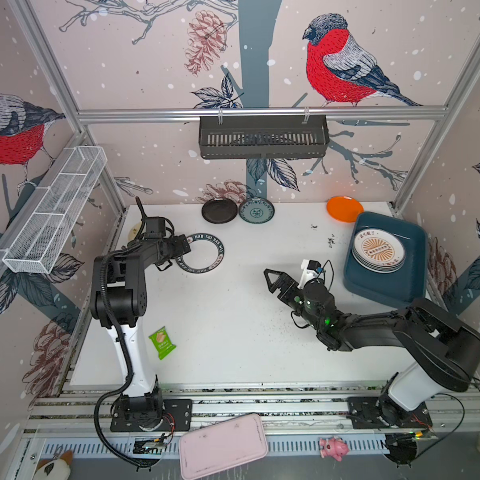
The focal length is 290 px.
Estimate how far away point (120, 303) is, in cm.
55.1
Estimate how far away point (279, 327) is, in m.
0.897
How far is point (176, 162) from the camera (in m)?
1.115
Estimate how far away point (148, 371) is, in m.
0.655
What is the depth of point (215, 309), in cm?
93.7
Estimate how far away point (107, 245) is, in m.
1.169
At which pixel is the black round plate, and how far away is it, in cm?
(219, 211), 130.8 cm
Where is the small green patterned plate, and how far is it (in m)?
(254, 209), 1.211 m
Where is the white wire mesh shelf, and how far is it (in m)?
(34, 250), 0.706 m
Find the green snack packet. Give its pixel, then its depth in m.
(160, 338), 0.861 m
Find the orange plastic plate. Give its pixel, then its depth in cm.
(347, 209), 120.5 cm
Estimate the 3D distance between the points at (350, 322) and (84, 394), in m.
0.748
